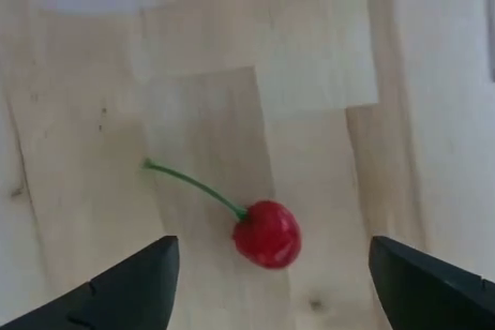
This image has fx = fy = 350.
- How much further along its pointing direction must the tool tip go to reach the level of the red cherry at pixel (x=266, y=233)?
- The red cherry at pixel (x=266, y=233): 0.5 in.
